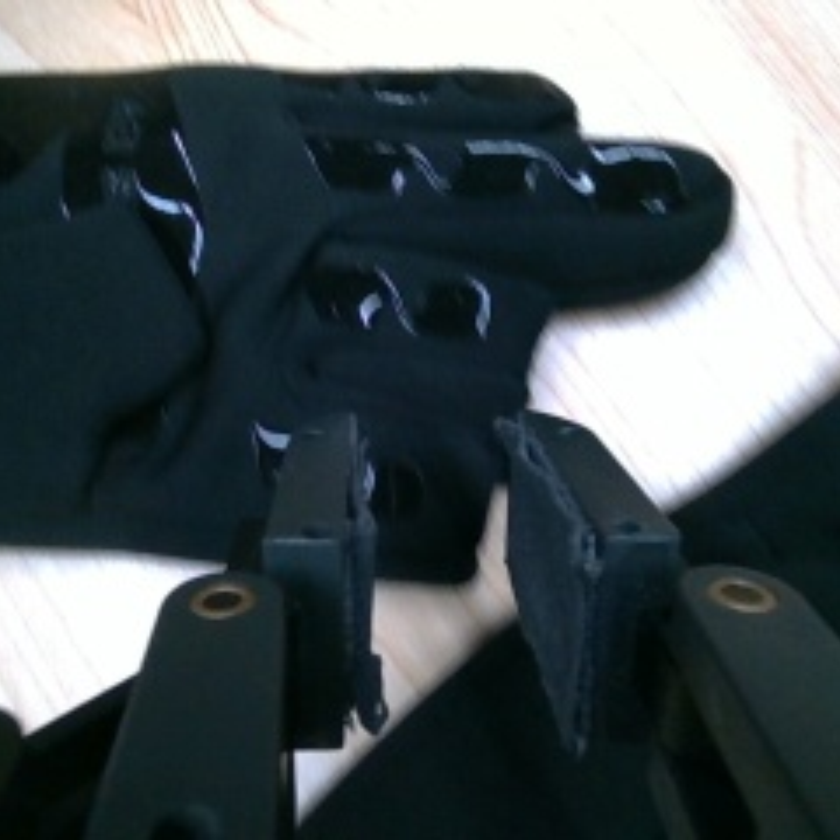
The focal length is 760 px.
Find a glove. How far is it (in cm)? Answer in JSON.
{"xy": [12, 295], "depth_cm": 12.7}
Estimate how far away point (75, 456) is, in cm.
12.1
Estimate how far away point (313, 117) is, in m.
0.142
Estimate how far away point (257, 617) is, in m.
0.066
